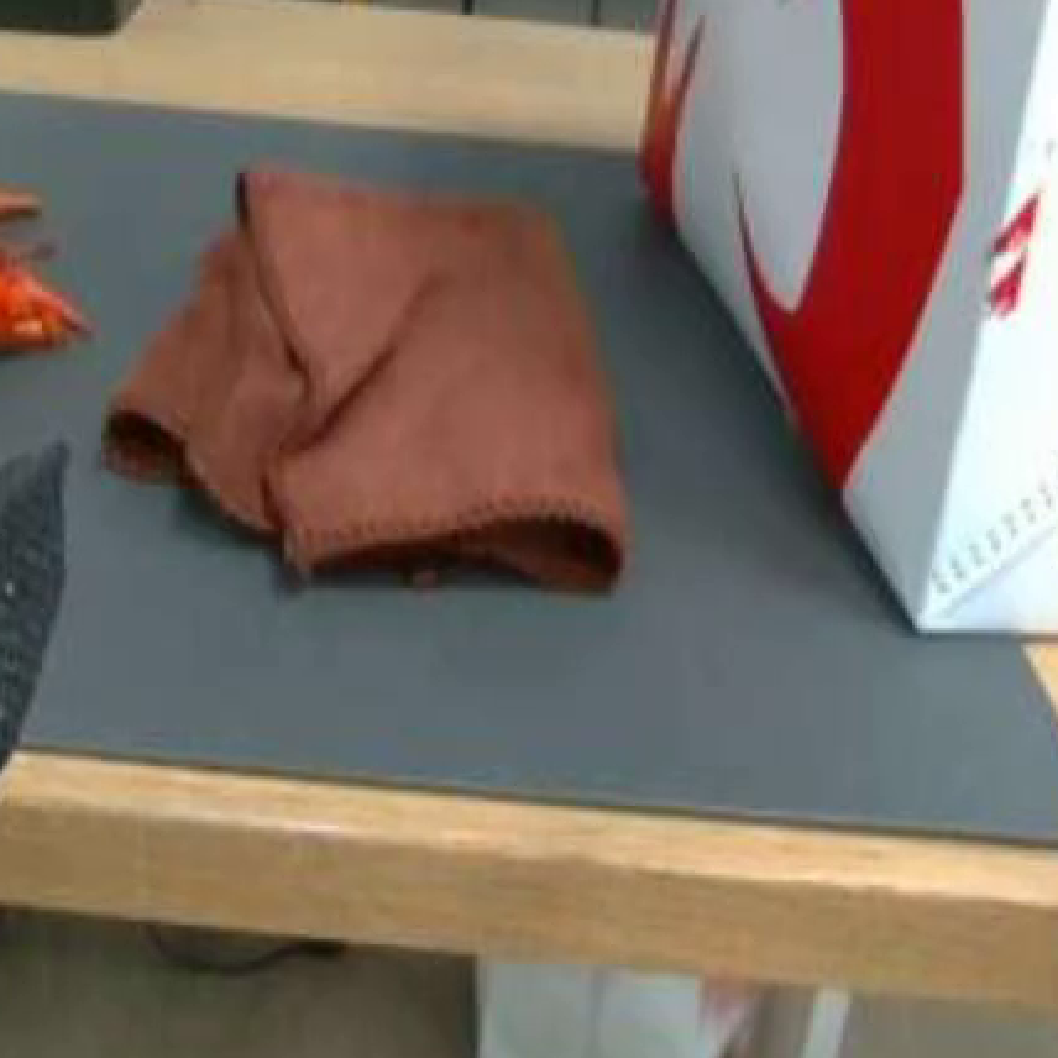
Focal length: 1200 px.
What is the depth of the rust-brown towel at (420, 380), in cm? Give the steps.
True size ≈ 13.8 cm
Edge pixels: (133, 365), (612, 391)
Apparent size = sqrt((612 - 133)^2 + (391 - 365)^2) = 480 px
Depth = focal length * true size / apparent size = 1200 * 13.8 / 480 = 34.5 cm
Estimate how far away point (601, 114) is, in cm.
64.8
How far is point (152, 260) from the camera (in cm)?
43.9
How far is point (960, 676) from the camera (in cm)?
28.9
